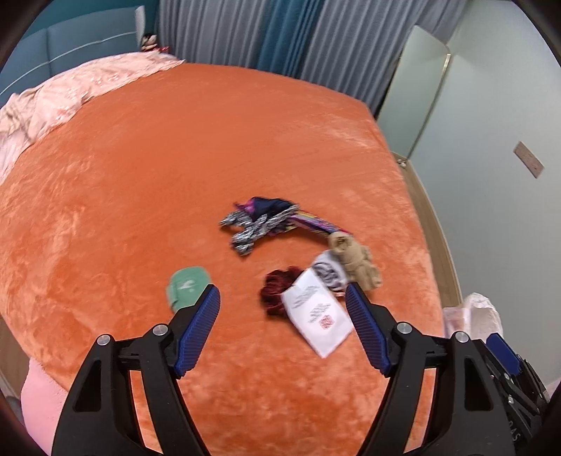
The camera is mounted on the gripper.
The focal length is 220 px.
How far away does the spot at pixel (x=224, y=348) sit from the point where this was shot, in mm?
Roughly 235 mm from the viewpoint.

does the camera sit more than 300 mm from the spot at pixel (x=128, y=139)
Yep

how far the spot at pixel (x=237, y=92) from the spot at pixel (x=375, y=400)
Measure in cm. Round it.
I'd say 111 cm.

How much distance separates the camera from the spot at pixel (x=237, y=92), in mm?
Around 822 mm.

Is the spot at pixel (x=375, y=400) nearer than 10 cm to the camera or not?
Nope

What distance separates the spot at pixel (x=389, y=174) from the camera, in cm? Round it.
It's about 63 cm away.

